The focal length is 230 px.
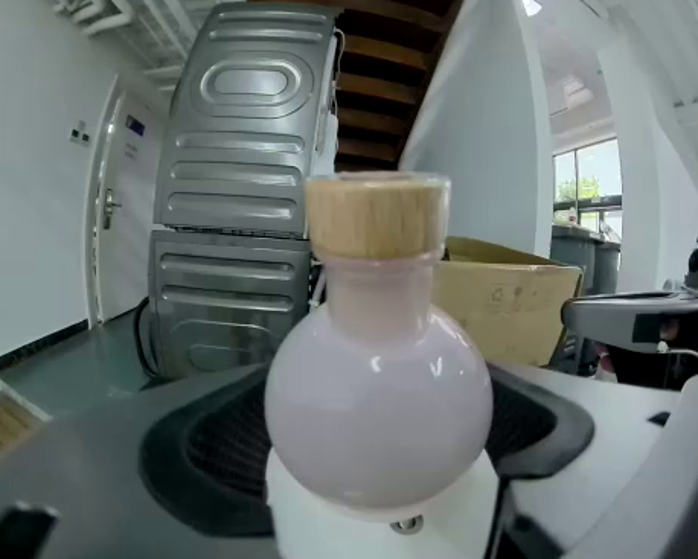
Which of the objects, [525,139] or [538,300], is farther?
[525,139]

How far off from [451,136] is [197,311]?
160.9 cm

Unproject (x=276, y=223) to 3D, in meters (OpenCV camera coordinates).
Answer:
(-0.204, -0.154, 0.620)

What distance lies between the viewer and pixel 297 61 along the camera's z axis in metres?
0.52

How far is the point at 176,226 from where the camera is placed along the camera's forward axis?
58.8cm

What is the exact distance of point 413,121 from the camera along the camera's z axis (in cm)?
149.8

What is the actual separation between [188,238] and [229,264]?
147 millimetres

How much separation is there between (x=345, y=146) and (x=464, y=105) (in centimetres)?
105.4

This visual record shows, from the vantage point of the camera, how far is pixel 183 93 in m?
0.50

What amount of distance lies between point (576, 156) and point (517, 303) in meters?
6.36

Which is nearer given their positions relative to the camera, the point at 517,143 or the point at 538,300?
the point at 538,300

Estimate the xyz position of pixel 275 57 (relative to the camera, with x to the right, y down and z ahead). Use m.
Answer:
(-0.250, -0.668, 0.506)

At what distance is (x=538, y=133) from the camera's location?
1.970 feet

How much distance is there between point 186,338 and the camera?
25.75 inches

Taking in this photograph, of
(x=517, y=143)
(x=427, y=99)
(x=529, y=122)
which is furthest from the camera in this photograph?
(x=427, y=99)

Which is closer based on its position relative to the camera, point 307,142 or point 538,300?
point 538,300

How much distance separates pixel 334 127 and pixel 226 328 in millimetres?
758

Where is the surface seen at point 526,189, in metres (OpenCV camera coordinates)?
(0.688, -0.338, 0.695)

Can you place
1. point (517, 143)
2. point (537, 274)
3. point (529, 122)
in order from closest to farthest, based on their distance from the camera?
1. point (537, 274)
2. point (529, 122)
3. point (517, 143)

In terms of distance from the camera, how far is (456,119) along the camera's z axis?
113.2 cm

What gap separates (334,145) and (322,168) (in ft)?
0.56

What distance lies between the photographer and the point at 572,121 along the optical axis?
2.54 m

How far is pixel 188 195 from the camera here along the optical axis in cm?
57.2
